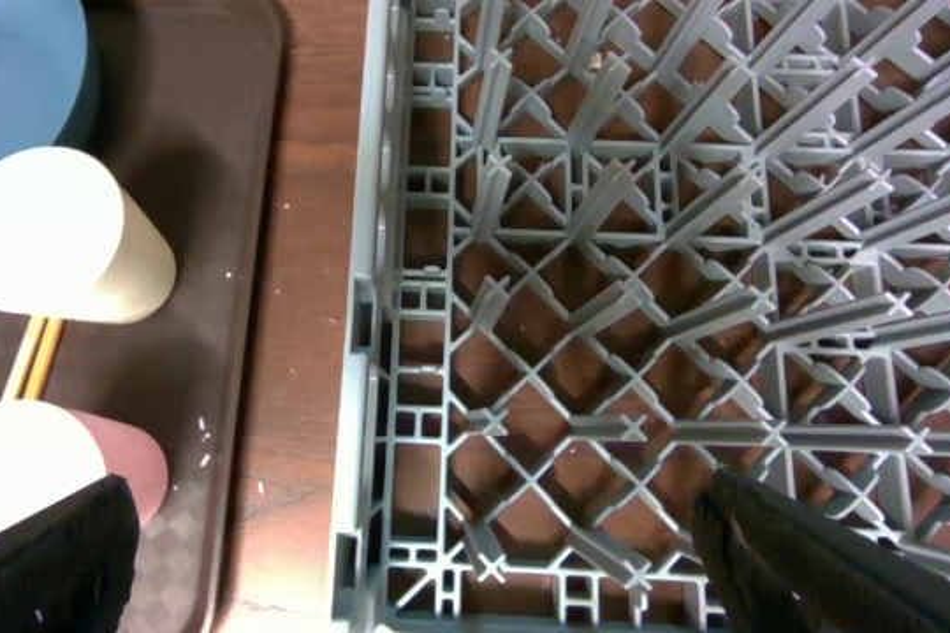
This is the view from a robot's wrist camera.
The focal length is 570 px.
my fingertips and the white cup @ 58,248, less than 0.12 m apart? No
